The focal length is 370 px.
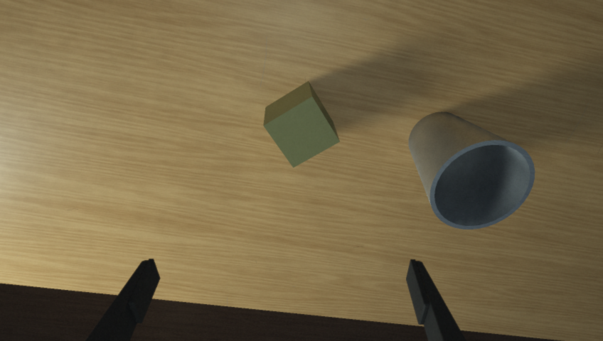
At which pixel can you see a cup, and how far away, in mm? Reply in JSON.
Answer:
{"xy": [473, 175], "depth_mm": 275}

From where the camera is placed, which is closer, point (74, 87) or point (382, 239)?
point (74, 87)

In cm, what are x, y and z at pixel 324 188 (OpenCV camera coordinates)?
(2.0, 1.6, 31.4)

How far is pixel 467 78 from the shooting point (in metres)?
0.274

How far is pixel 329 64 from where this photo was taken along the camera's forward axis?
264mm

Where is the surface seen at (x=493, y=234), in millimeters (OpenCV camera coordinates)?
(183, 61, 348)

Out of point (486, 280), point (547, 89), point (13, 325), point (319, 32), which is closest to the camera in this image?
point (319, 32)

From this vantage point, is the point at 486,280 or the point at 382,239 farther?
the point at 486,280

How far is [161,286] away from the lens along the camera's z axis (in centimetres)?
36.0

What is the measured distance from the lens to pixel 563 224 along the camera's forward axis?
0.346m

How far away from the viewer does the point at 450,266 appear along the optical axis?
0.365 metres

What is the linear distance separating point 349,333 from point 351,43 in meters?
1.656

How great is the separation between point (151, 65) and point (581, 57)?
0.313m

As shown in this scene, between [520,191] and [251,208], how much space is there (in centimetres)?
20.5

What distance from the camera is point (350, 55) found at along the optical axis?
0.858ft

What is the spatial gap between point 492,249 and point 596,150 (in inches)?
4.85

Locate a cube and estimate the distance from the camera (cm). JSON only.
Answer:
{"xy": [300, 125], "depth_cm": 24.5}

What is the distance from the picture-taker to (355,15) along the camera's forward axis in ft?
0.816

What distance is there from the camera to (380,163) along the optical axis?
0.305 metres
